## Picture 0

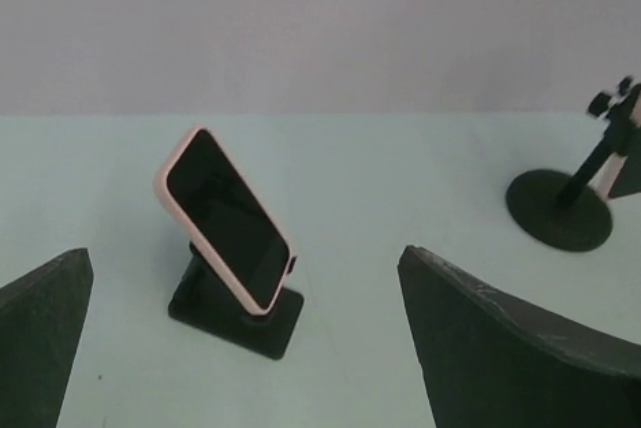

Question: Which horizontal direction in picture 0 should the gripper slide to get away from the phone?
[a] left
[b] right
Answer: b

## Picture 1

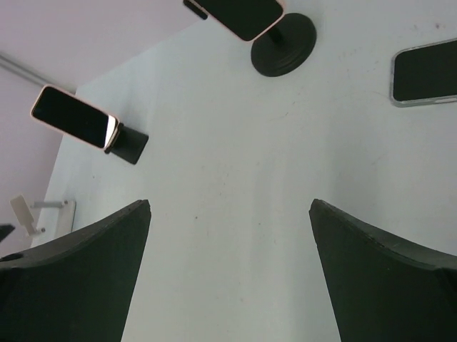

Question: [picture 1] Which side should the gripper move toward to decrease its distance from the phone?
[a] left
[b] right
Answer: b

